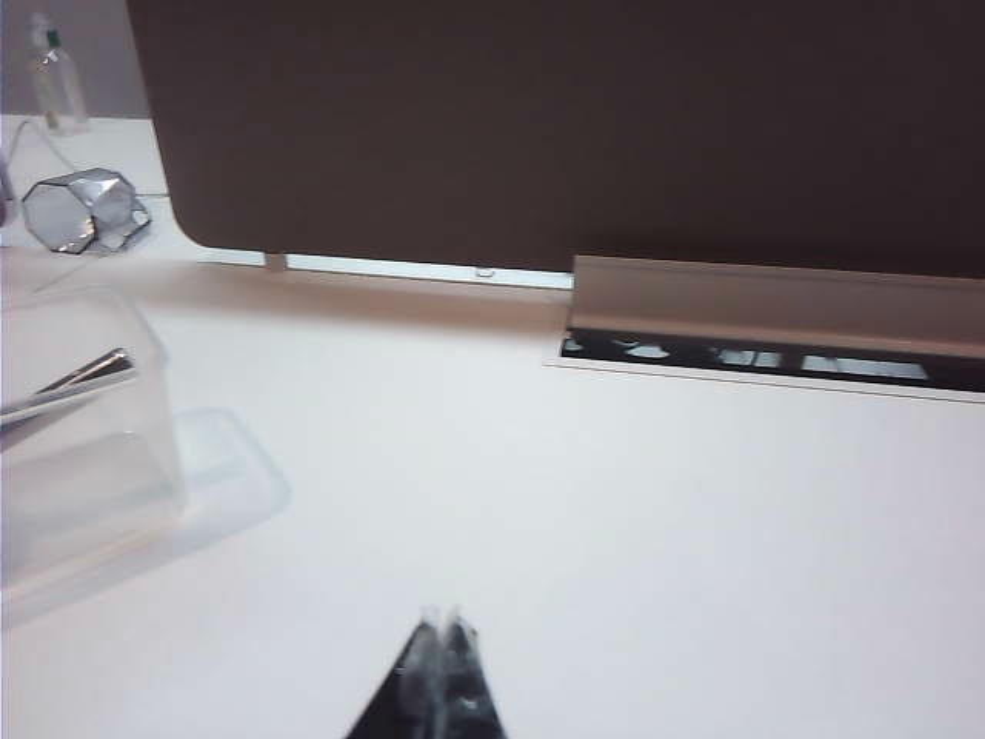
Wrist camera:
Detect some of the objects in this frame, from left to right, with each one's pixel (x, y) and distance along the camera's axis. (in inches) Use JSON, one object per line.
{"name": "silver faceted object", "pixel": [76, 213], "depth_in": 30.2}
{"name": "dark brown panel", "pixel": [505, 133], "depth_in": 24.1}

